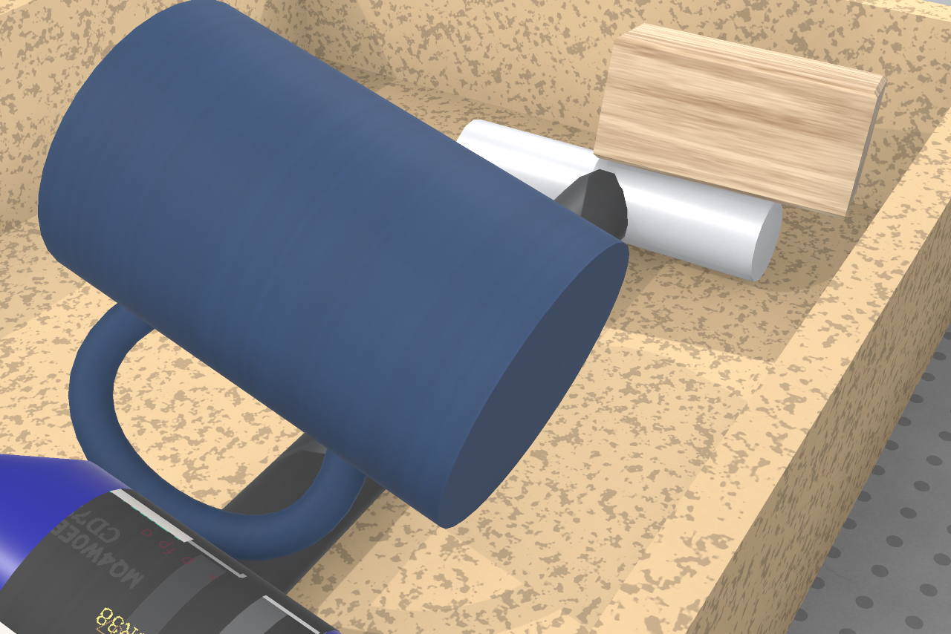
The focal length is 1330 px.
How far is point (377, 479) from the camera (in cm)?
27.4
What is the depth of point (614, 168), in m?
0.44
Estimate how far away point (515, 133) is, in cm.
45.6
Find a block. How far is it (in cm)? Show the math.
Position in the image: (738, 117)
Opposite edges: (606, 83), (868, 148)
Apparent size = sqrt((868 - 606)^2 + (148 - 83)^2) = 270 px
Actual size: about 8.3 cm
Depth = focal length * actual size / apparent size = 1330 * 8.3 / 270 = 40.9 cm
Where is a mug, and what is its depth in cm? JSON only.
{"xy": [315, 272], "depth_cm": 25.8}
